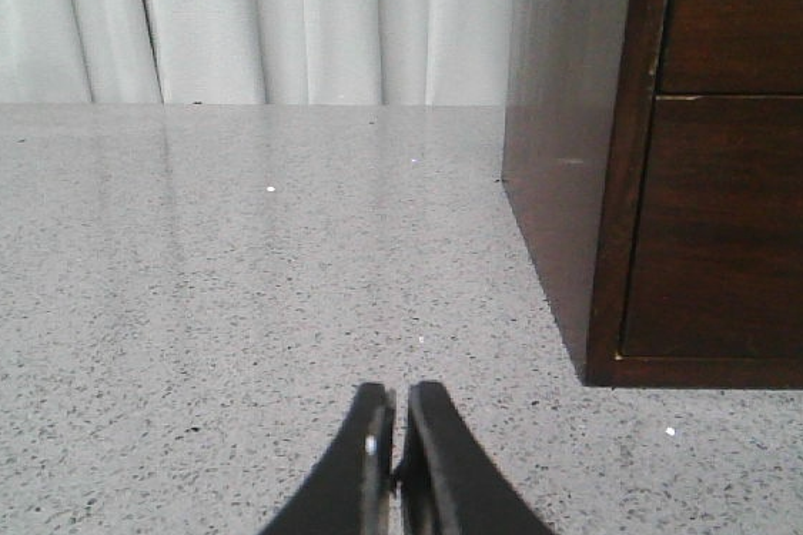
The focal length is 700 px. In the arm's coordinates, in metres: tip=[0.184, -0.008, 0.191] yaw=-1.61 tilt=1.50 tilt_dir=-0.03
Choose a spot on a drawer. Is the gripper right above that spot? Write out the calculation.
Drawer: pixel (745, 271)
Where the gripper would land: below the picture
Gap right in the picture ≈ 0.126 m
Gap up in the picture ≈ 0.133 m
Picture right, in the arm's axes = (cos(yaw), sin(yaw)) = (cos(-1.61), sin(-1.61)) = (-0.039, -0.999)
Picture up, in the arm's axes = (-sin(yaw), cos(yaw)) = (0.999, -0.039)
Move = gap right * picture right + gap up * picture up = 0.126 * (-0.039, -0.999) + 0.133 * (0.999, -0.039) = (0.128, -0.131) m
Goal = tip + move = (0.184, -0.008) + (0.128, -0.131) = (0.312, -0.139) m
Length of the move = sqrt(0.128^2 + (-0.131)^2) = 0.183 m
Lined up (within 0.02 m)? 0.183 >= 0.02, so no
